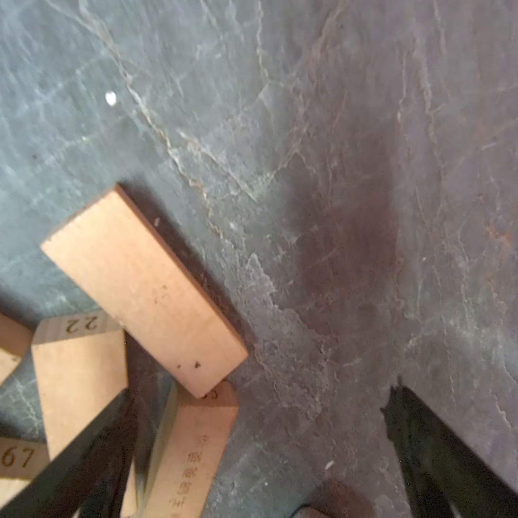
**Question:** Okay, and how long is the marked block located at column 106, row 249? Roughly is fine. Write numbers in words.
**Answer:** Eight centimetres

**Question:** From the camera, how far is the marked block located at column 106, row 249? Roughly is fine. Write numbers in words.
**Answer:** Nine centimetres

